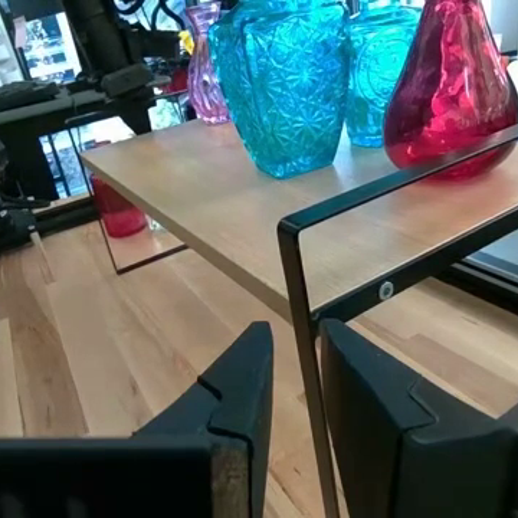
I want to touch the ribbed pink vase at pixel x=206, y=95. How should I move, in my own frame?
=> In gripper coordinates, the offset from the fingertips to the ribbed pink vase at pixel x=206, y=95 is 5.8 cm to the left, 4.5 cm up and 40.6 cm forward.
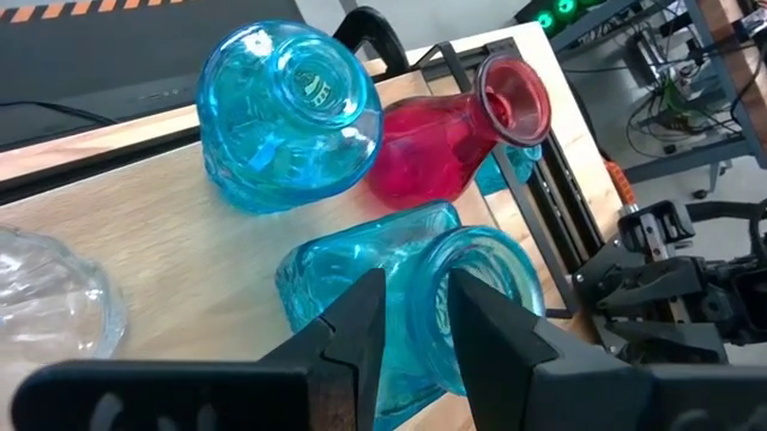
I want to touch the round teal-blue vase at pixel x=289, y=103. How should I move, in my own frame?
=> In gripper coordinates, the offset from the fingertips to the round teal-blue vase at pixel x=289, y=103 is 4.1 cm to the left, 4.8 cm up and 3.3 cm forward.
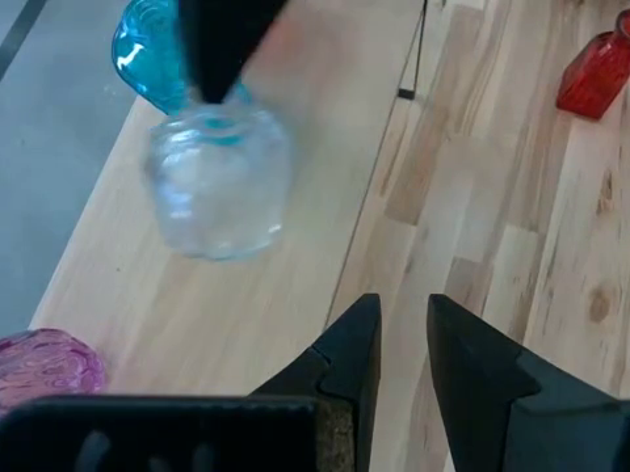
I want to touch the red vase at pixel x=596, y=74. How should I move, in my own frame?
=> In gripper coordinates, the offset from the fingertips to the red vase at pixel x=596, y=74 is 21.7 cm to the right, 6.8 cm up and 36.2 cm forward.
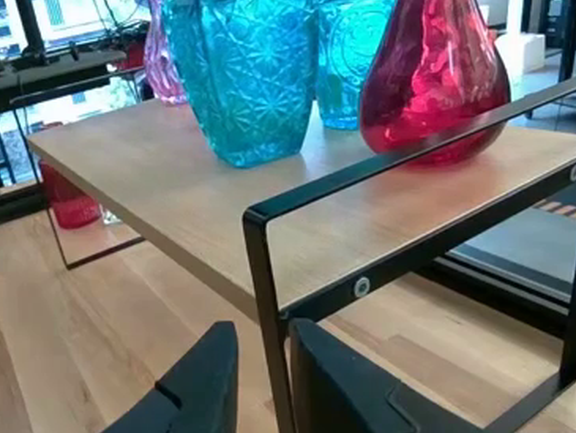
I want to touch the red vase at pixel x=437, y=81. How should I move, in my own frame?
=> In gripper coordinates, the offset from the fingertips to the red vase at pixel x=437, y=81 is 8.8 cm to the right, 4.7 cm up and 14.4 cm forward.
